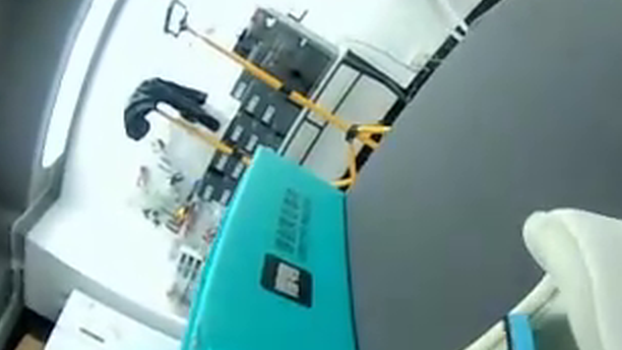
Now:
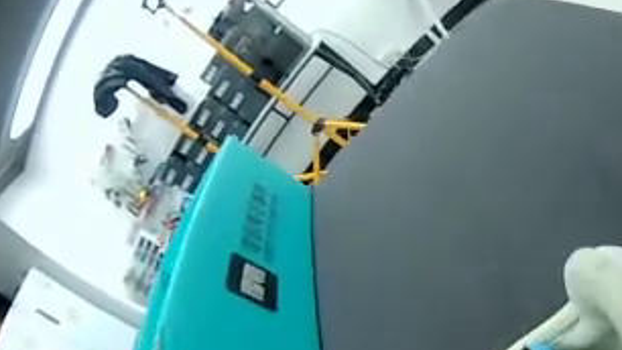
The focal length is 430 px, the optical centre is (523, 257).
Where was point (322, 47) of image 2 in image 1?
[349, 56]
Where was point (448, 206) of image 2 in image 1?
[470, 195]
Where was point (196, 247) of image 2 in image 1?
[230, 250]
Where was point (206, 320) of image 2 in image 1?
[241, 317]
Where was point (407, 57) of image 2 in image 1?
[434, 59]
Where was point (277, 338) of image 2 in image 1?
[312, 331]
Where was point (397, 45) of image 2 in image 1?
[424, 48]
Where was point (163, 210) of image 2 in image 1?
[203, 225]
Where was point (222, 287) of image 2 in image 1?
[257, 286]
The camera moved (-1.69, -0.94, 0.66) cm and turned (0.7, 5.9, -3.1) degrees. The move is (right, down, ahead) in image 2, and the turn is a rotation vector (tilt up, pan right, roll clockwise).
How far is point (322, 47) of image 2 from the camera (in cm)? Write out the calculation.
Same point in image 1: (349, 56)
Lens distortion: too large to triangulate
Depth ≈ 219.6 cm
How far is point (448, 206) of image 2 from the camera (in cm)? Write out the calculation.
Same point in image 1: (470, 195)
Lens distortion: small
Without the rotation = (470, 195) rotated by (-0.7, -5.9, 3.1) degrees = (428, 195)
Disparity in x = 428 − 448 = -20 px
Pixels from centre = 428 − 523 = -95 px
Depth = (focal length × move right − pixels from centre × move ahead) ÷ disparity = (430 × (-1.69) − (-95) × 0.66) ÷ (-20) = (-726.7 − (-62.7)) ÷ (-20) = -664 ÷ (-20) = 33.2 cm
